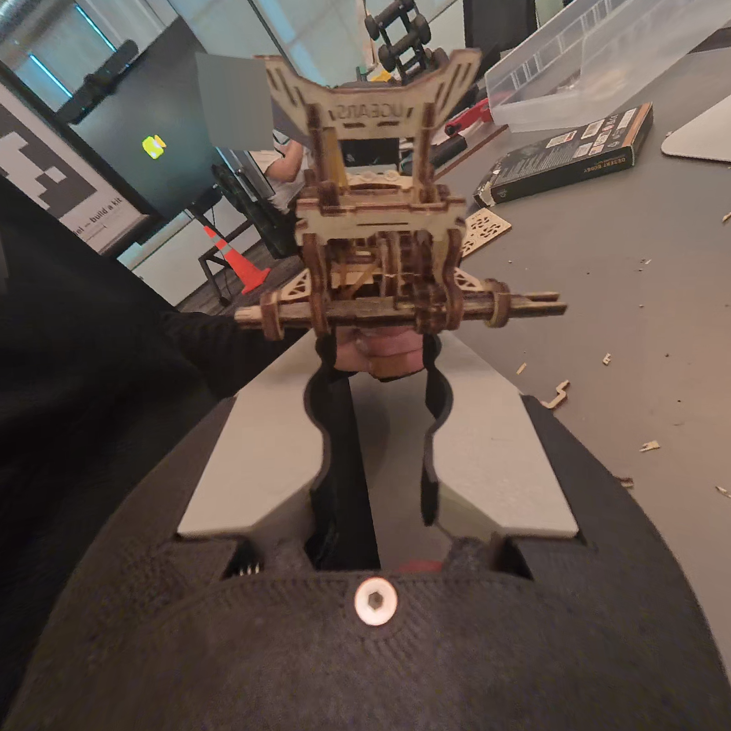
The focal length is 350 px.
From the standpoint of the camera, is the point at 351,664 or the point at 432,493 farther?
the point at 432,493

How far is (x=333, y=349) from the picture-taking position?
122mm

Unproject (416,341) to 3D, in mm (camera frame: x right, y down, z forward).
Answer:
(37, -18, 251)

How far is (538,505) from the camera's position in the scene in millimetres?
66

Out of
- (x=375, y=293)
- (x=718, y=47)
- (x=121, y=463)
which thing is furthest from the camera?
(x=718, y=47)

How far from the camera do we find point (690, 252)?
24.8 cm

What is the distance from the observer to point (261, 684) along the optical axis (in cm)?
4.4

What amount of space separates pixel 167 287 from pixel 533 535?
505.3cm

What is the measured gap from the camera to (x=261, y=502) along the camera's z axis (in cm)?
6.8

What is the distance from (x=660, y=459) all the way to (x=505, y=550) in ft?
0.580

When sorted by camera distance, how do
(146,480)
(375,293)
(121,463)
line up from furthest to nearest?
(121,463) → (375,293) → (146,480)

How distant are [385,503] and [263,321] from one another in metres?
0.200

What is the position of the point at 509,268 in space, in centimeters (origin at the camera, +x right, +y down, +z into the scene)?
(15.1, -10.1, 36.0)

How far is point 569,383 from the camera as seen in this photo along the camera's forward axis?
23.8cm

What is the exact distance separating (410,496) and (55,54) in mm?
5345

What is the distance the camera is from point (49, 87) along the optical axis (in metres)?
3.552

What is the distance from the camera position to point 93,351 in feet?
0.917

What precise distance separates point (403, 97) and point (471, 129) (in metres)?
0.797

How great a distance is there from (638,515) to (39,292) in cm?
35.3

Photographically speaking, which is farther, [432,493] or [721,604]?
[721,604]

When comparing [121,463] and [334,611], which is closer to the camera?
[334,611]

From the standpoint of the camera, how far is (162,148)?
123.23 inches

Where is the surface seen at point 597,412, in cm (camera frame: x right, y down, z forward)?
(14.5, 2.9, 21.6)
